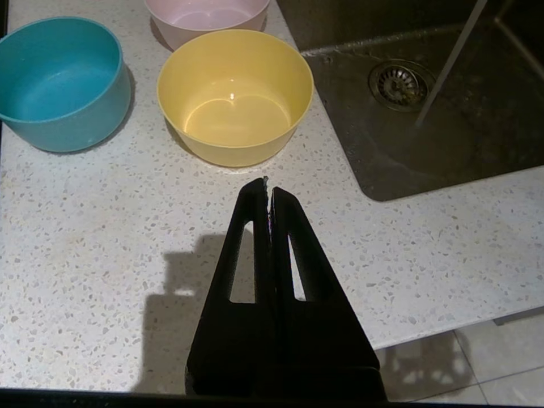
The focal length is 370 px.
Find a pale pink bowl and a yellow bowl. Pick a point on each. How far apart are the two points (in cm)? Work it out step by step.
Pale pink bowl: pixel (186, 18), depth: about 38.0 cm
Yellow bowl: pixel (234, 80), depth: about 32.1 cm
Difference across the image: about 9.8 cm
Depth difference = 38.0 - 32.1 = 5.9 cm
Total distance = sqrt(difference across the image^2 + depth difference^2) = sqrt(9.8^2 + 5.9^2) = 11.4 cm
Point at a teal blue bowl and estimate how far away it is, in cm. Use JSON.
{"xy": [53, 80], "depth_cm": 32.6}
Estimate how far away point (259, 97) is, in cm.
31.5
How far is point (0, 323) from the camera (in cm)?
24.2
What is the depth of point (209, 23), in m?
0.374
